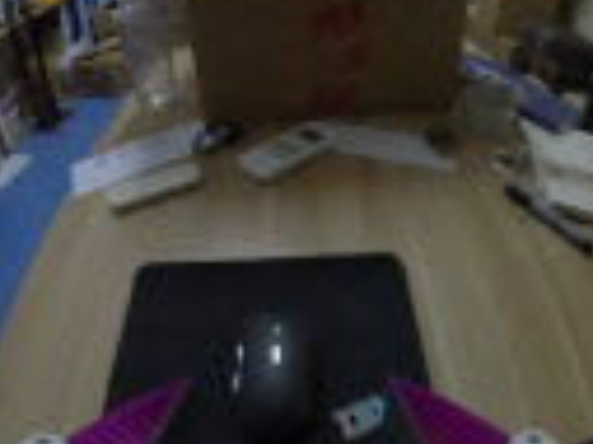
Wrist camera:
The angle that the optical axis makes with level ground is 43°.
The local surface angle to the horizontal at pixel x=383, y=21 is 89°.
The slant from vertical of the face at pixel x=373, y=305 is 87°.
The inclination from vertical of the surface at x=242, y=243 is 90°.
